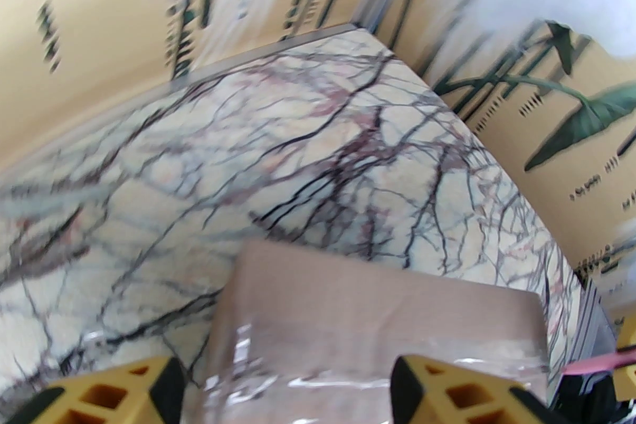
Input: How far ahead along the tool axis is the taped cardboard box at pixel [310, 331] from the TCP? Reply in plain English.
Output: Projected onto the approach axis, the distance from the fingertips to the taped cardboard box at pixel [310, 331] comes to 45 mm.
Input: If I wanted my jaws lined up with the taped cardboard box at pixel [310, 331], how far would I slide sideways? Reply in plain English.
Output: I need to move sideways to line up with the taped cardboard box at pixel [310, 331], and the move is 17 mm right.
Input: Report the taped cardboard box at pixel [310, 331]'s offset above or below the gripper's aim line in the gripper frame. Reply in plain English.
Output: The TCP, moving up or down in gripper coordinates to center on the taped cardboard box at pixel [310, 331], needs to go 38 mm down.
